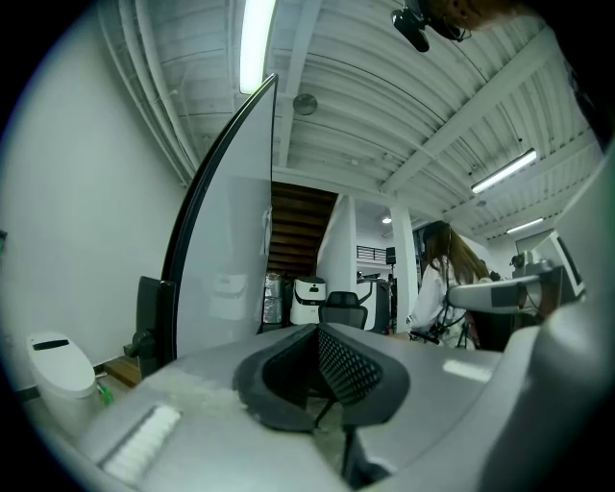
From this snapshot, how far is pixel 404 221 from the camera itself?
2.035m

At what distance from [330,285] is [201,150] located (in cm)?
284.0

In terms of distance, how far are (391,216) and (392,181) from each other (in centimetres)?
62.1

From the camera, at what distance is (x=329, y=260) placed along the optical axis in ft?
8.368

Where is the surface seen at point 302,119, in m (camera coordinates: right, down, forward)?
(-0.072, -1.396, 1.279)

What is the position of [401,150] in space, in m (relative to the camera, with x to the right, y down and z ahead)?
(1.189, -1.253, 1.477)

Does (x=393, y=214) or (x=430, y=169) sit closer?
(x=430, y=169)

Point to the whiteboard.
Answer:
[231,231]

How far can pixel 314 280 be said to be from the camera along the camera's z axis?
2.373 meters

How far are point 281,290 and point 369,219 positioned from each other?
257.4cm

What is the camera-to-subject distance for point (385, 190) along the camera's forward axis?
2040 mm

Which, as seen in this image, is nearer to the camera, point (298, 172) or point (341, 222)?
point (298, 172)

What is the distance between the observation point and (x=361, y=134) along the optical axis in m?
1.375

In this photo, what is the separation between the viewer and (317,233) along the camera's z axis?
2.869 m

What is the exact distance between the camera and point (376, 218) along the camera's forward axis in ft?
10.671

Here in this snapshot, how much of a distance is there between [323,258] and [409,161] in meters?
2.174

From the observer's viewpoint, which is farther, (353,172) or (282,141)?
(353,172)

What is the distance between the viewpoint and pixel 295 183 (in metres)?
1.962
